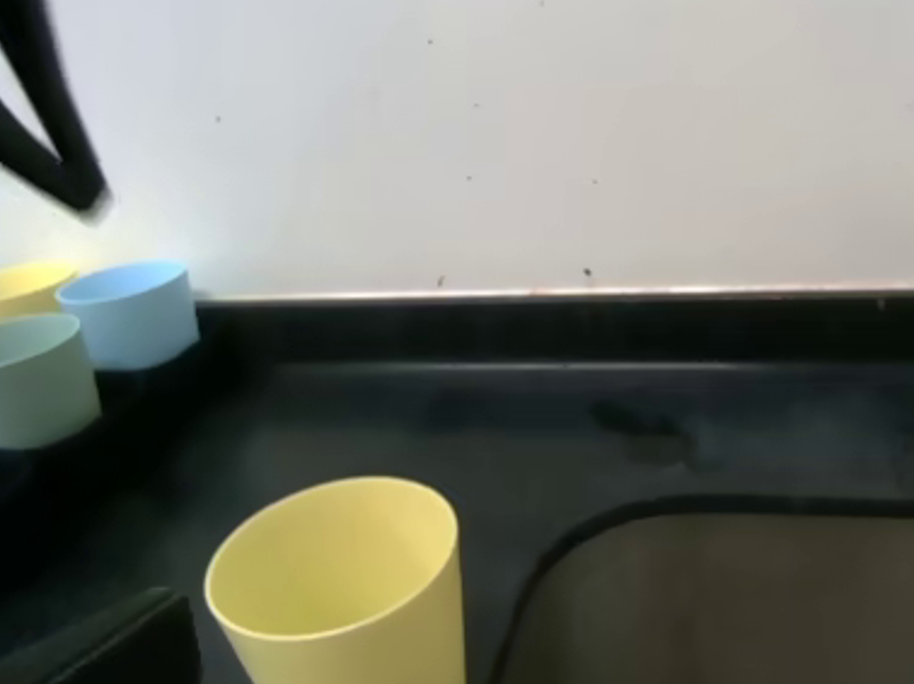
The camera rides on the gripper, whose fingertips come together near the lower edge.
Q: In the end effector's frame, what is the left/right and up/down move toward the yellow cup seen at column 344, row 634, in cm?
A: Left 6.4 centimeters, down 8.5 centimeters.
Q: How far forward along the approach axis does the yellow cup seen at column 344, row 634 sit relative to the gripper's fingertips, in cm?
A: 8.2 centimeters.
